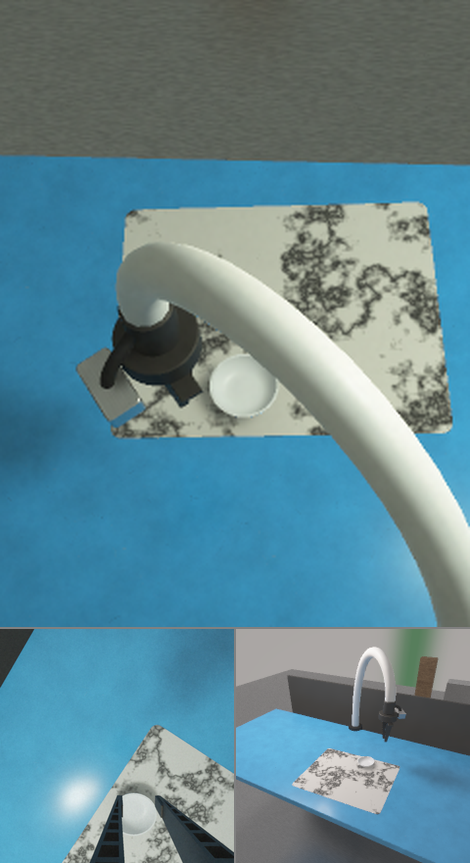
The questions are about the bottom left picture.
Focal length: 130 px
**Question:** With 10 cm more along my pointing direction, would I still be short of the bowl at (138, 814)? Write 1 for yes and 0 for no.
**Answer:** 1

